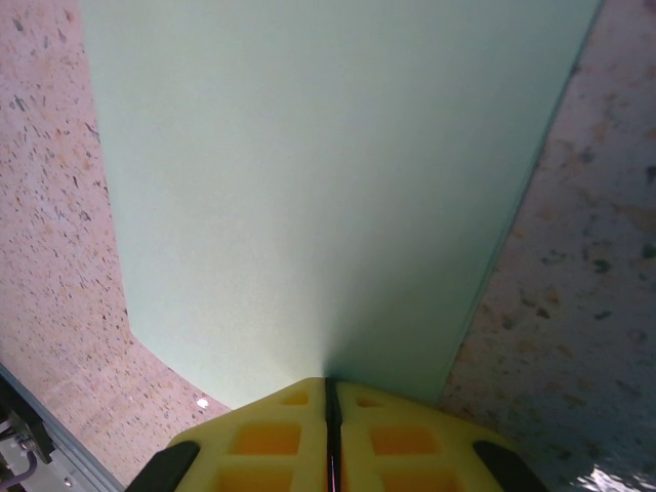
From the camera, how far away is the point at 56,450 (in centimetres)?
36.5

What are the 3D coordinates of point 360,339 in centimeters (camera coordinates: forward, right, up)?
(8.1, 0.6, -1.8)

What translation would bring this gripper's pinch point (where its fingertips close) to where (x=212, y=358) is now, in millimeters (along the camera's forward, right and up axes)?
(27, -36, 2)

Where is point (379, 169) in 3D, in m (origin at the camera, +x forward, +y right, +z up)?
(0.063, 0.008, 0.013)

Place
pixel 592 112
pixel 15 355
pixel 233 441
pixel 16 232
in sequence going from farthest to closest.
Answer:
1. pixel 15 355
2. pixel 16 232
3. pixel 233 441
4. pixel 592 112

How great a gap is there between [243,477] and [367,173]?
0.049 m

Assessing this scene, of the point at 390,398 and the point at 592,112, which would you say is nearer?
the point at 592,112

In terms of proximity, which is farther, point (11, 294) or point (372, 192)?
point (11, 294)

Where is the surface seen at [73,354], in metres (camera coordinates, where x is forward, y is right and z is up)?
(0.206, -0.133, -0.054)

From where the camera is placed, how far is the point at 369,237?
6.9cm

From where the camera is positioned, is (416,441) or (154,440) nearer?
(416,441)

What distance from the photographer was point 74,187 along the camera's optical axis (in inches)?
4.94

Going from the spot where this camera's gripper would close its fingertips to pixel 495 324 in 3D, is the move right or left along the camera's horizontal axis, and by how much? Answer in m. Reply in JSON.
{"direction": "right", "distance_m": 0.024}

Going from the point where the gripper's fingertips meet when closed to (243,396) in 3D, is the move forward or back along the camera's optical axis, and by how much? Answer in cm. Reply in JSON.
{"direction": "forward", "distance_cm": 2.6}

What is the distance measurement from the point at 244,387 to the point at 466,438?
0.235 feet

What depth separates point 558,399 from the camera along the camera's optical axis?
0.061m

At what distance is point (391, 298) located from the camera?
72 millimetres

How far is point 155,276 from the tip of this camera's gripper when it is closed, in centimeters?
6.5

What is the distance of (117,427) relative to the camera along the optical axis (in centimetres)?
21.8

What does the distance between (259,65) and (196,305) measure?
0.070 metres

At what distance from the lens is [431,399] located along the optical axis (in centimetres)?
7.6

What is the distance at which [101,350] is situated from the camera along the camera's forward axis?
17.7 cm

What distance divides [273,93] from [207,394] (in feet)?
0.338

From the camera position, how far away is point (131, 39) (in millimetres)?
82

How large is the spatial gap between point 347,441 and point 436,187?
1.64 inches

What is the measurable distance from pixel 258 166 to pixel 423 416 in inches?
2.17

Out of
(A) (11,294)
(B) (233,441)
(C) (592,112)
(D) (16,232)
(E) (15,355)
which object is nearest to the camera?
(C) (592,112)
